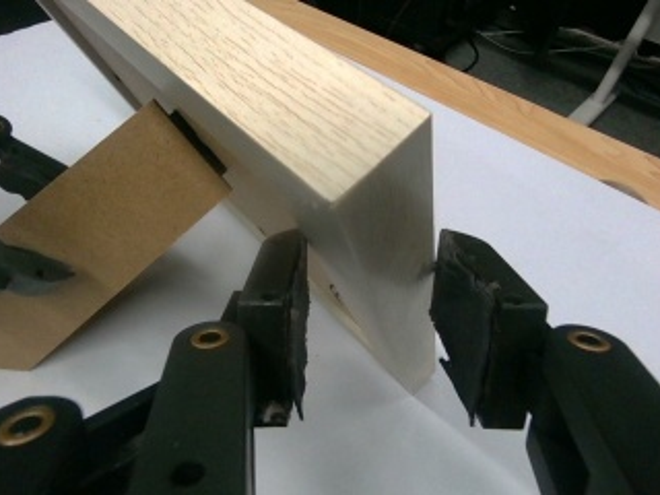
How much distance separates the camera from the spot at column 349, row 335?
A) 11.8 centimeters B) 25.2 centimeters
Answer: B
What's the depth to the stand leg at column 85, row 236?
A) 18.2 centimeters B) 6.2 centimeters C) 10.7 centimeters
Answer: A
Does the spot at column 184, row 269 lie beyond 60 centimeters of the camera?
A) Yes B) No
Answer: B
